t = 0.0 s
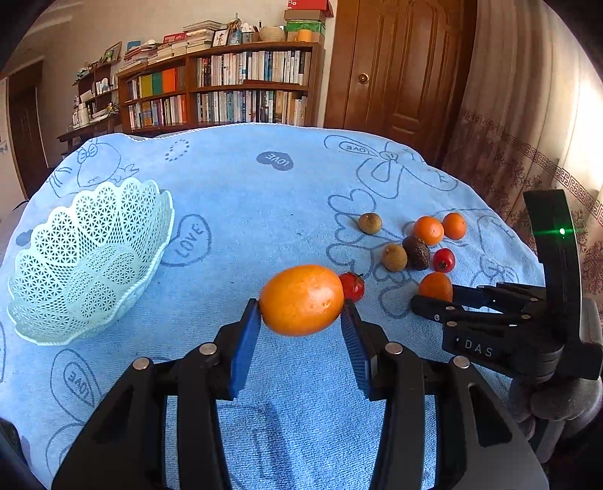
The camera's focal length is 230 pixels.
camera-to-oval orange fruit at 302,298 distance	0.106 m.
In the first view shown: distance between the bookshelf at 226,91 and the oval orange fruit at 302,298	1.517 m.
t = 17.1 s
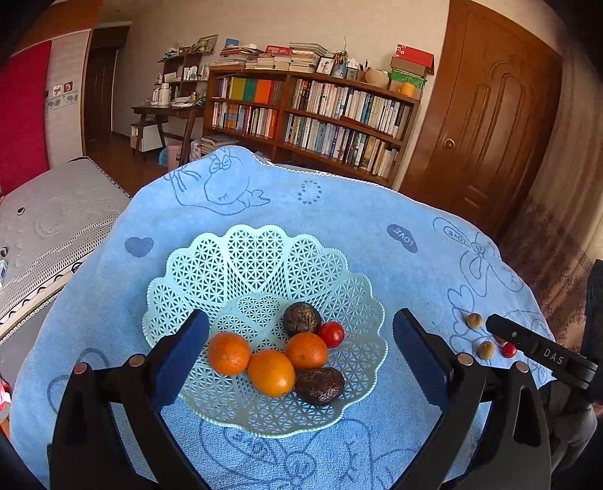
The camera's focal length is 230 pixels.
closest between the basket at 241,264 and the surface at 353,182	The basket at 241,264.
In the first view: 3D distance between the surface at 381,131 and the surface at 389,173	1.108 m.
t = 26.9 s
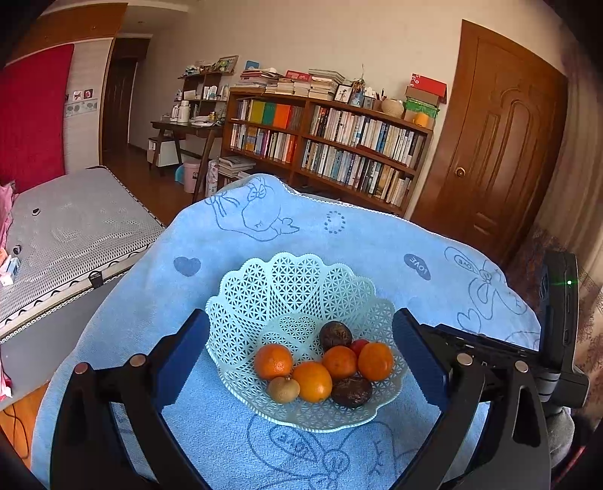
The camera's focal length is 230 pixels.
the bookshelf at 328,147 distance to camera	1.460 m.
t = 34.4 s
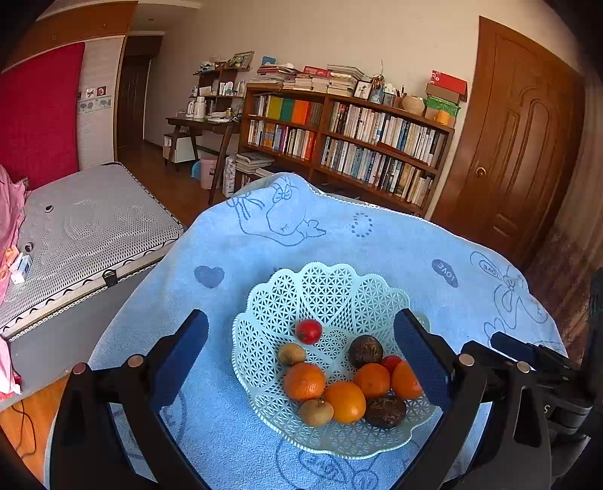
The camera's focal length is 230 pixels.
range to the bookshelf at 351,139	1.364 m.
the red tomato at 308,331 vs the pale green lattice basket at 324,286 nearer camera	The red tomato.
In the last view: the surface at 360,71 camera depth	1.145 m.
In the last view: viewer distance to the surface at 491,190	1.060 m.
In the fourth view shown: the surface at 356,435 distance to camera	0.147 m.
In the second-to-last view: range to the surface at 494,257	1.180 m.
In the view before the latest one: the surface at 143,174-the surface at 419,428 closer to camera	The surface at 419,428.
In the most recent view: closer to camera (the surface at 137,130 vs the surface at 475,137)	The surface at 475,137.
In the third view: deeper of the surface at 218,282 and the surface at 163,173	The surface at 163,173.
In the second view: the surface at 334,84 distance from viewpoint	1.163 m.
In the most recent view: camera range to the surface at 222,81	1.882 m.
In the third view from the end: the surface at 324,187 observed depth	0.484 m.
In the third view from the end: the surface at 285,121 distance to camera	1.435 m.
